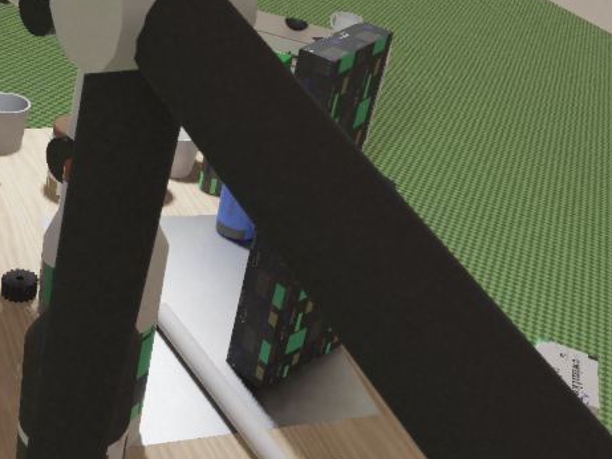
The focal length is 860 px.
[INFO] lens-to-cup near <4, 124> distance: 1.33 m
[INFO] depth at the hammer near <251, 431>: 0.93 m
[INFO] the hammer near <251, 431> to the cup near <4, 124> straight line: 0.68 m
